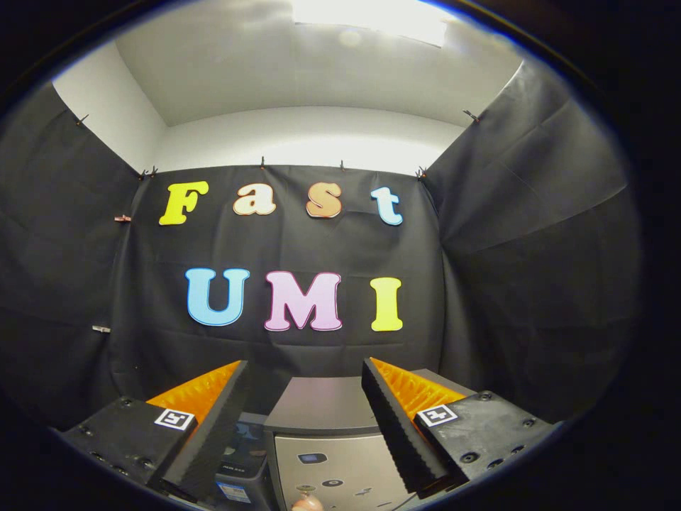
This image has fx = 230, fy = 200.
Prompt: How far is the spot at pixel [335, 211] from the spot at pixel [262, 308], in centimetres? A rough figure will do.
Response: About 69 cm.

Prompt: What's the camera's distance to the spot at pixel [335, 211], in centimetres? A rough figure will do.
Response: About 125 cm.

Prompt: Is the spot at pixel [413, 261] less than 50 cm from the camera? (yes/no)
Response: No.

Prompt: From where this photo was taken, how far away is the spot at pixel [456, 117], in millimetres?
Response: About 1863 mm.

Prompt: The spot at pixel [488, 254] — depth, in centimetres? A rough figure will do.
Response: About 82 cm.

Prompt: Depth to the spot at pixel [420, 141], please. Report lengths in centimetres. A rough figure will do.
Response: About 178 cm.

